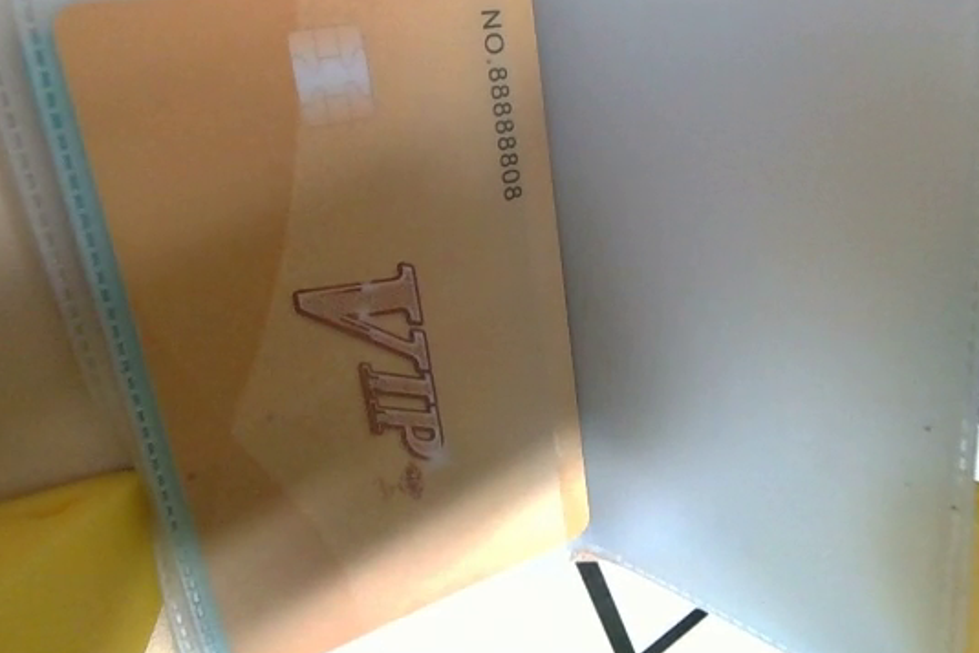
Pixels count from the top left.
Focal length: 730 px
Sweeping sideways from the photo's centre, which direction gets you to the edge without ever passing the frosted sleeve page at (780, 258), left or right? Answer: Left.
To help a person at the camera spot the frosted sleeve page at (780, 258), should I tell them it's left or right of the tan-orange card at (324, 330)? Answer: Right.
